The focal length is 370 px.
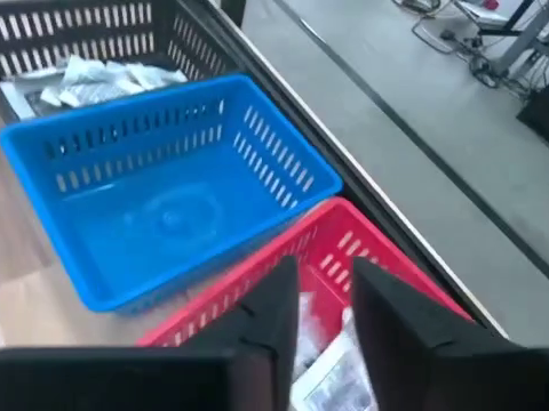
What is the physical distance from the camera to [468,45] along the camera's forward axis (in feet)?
8.830

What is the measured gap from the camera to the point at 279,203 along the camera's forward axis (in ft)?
0.897

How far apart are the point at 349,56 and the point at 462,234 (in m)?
1.303

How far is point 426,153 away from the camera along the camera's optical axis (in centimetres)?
186.6

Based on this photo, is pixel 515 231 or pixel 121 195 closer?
pixel 121 195

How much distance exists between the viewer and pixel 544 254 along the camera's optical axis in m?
1.642

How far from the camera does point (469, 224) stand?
64.45 inches

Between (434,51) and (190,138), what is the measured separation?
2811mm

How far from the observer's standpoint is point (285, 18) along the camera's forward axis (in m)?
2.358

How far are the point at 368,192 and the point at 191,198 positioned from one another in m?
0.135

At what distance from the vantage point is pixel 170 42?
329mm

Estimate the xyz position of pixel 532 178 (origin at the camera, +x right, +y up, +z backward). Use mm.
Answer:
(1424, 148, -1977)

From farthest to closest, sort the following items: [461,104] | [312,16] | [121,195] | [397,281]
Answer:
[312,16] > [461,104] > [121,195] > [397,281]

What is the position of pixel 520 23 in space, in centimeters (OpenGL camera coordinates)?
(186.1, 137.8, -270.5)

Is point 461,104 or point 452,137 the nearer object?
point 452,137

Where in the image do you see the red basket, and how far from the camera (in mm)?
(396, 254), 209 mm

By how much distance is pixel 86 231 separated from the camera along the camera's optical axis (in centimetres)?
23.0

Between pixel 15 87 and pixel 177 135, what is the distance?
10.1 cm
